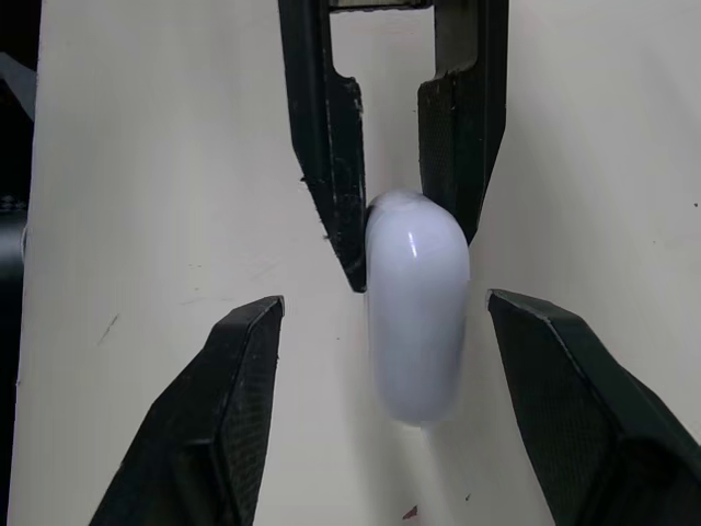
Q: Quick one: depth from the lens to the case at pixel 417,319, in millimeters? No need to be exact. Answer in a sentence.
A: Seen from the camera, the case at pixel 417,319 lies at a depth of 85 mm.
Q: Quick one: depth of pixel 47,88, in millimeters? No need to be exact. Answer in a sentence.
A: Seen from the camera, pixel 47,88 lies at a depth of 247 mm.
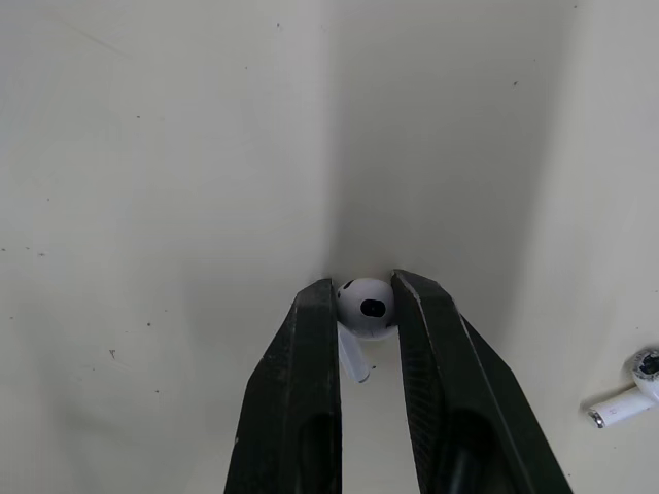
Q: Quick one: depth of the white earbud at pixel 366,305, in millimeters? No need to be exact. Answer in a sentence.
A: Seen from the camera, the white earbud at pixel 366,305 lies at a depth of 91 mm.
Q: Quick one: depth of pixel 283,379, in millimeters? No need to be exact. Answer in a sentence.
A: Seen from the camera, pixel 283,379 lies at a depth of 66 mm.
